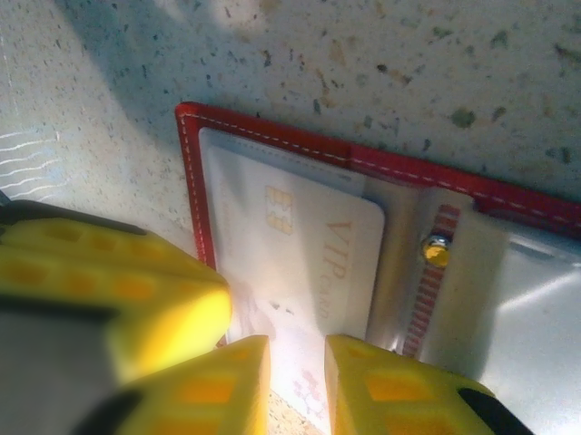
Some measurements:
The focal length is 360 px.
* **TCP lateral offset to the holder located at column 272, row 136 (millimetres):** 6 left
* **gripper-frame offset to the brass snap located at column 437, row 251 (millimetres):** 26 right / 38 up / 11 back
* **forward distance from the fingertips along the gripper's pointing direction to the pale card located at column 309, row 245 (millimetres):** 6
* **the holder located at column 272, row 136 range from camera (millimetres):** 85
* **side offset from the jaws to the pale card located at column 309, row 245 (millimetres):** 3 right
